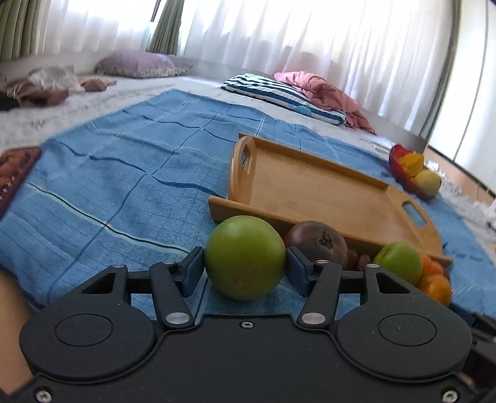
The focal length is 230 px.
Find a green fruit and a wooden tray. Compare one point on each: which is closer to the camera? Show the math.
Green fruit: at (245, 252), depth ≈ 12.5 cm
Wooden tray: at (283, 185), depth ≈ 33.3 cm
Compare the depths: 12.5 < 33.3
Closer to the camera: green fruit
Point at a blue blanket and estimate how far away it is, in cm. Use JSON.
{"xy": [119, 188], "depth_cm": 22.9}
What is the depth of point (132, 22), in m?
1.031
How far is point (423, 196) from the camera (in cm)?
53.3
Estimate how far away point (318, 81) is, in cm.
109.1
